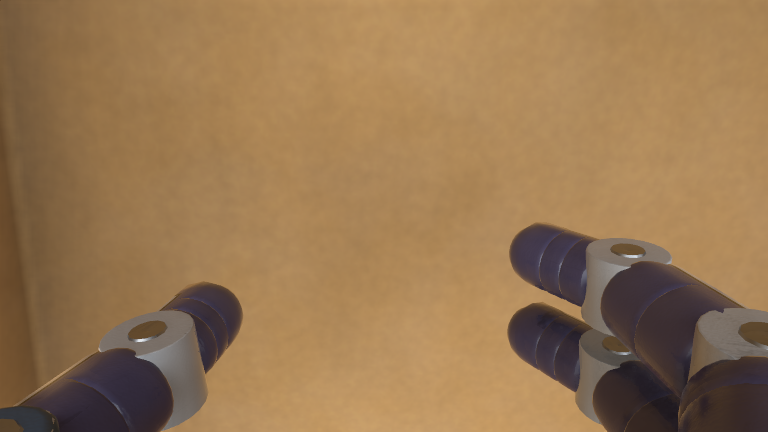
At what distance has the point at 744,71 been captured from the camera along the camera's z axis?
19.2 cm

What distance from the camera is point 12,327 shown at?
0.208 meters

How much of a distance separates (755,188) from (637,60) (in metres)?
0.081

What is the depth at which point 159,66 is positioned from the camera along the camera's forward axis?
0.187 metres

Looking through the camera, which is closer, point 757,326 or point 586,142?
point 757,326

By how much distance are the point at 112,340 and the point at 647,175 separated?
20.5 centimetres

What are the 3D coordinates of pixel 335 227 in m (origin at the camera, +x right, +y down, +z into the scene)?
(-0.021, 0.005, 0.210)

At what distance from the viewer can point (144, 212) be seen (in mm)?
206

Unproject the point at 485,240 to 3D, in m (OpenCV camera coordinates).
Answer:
(0.045, 0.011, 0.214)

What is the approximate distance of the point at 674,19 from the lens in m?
0.186

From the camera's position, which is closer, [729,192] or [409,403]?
[729,192]

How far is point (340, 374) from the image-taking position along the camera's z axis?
0.235m

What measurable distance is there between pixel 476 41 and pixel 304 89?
0.070m

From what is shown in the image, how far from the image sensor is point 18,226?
20.4 centimetres

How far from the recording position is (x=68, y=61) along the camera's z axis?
185 mm

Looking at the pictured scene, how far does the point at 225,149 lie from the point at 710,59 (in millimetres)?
199

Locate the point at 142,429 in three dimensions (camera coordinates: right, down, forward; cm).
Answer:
(-4.4, 3.9, 8.7)

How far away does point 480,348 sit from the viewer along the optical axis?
23.2 cm

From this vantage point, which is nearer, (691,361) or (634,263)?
(691,361)

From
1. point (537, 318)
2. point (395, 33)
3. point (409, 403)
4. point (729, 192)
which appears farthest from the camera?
point (409, 403)

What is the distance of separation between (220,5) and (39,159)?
0.100 m

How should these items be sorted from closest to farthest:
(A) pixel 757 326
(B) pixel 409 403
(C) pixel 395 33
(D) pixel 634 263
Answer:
(A) pixel 757 326
(D) pixel 634 263
(C) pixel 395 33
(B) pixel 409 403
